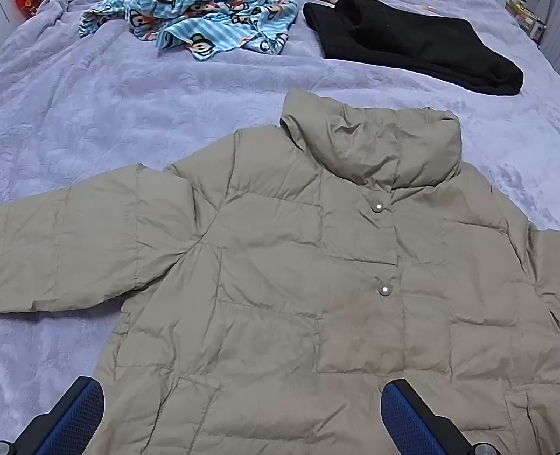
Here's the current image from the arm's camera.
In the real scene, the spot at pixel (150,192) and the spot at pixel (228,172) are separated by 9.0 cm, point to point.
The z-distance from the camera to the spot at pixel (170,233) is 32.8 cm.
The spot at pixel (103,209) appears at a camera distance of 33.6 cm.
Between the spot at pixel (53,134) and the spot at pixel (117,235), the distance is 29.0 cm.
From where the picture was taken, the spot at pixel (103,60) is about 55.4 cm away.
